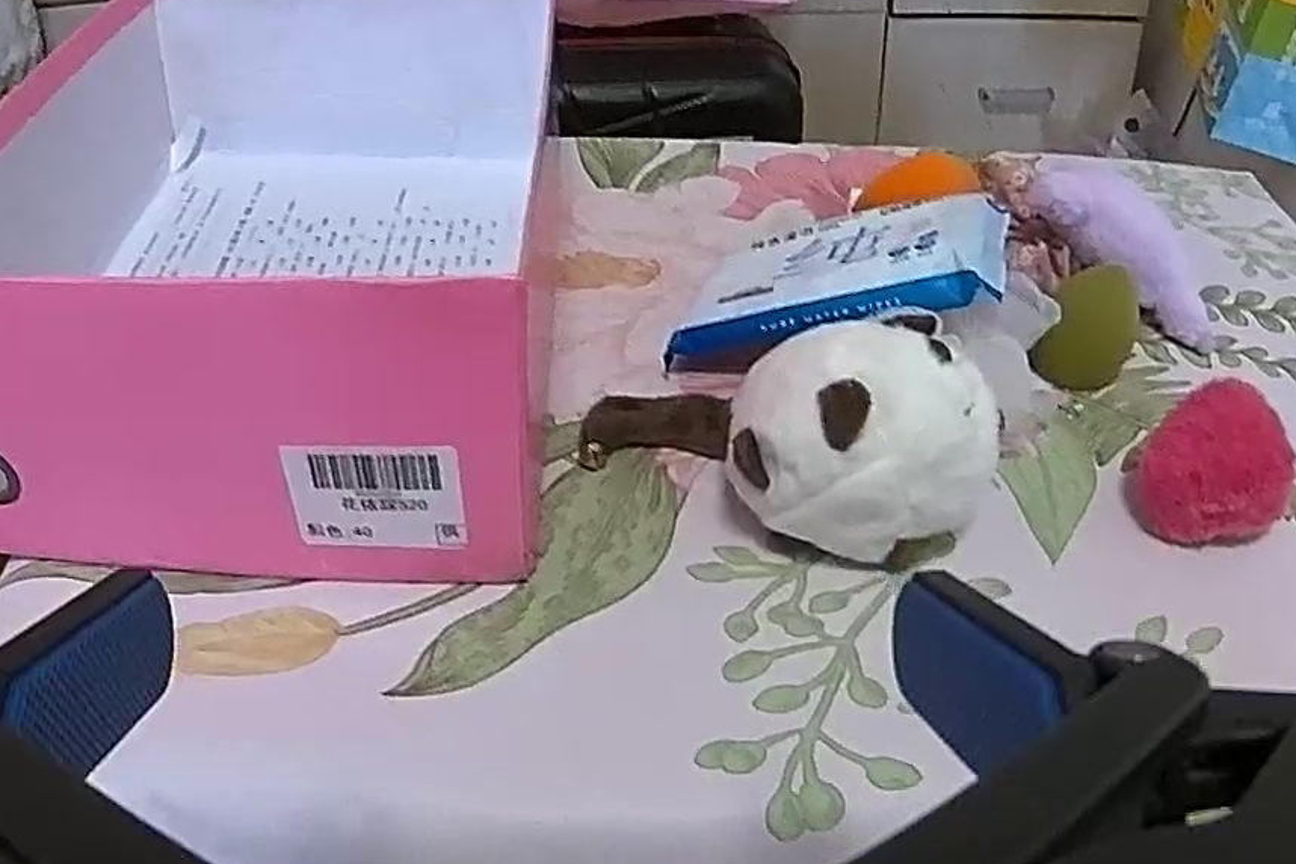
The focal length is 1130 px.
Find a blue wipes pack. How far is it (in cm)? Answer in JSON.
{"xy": [855, 278], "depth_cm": 38.0}
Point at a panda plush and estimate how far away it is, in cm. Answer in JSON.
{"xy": [863, 443], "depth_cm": 29.8}
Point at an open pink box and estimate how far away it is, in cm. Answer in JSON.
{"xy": [237, 398], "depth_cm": 29.5}
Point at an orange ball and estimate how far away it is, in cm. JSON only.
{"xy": [920, 180], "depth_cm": 43.4}
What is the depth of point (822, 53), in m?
1.210
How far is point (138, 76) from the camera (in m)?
0.510
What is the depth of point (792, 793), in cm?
26.8
